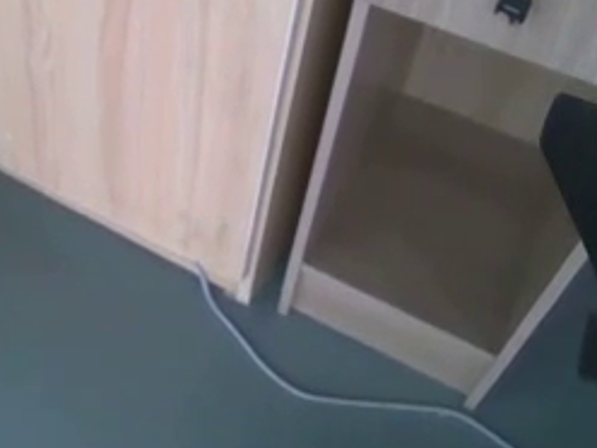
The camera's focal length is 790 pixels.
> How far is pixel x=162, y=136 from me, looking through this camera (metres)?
about 0.908 metres
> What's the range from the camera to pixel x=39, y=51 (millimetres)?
about 885 millimetres
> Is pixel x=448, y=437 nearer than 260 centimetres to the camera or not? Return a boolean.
true
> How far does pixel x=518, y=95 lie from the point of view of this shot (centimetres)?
about 115.4 centimetres
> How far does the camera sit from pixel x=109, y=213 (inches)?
about 41.6 inches
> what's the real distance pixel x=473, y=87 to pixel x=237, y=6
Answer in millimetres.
about 526 millimetres
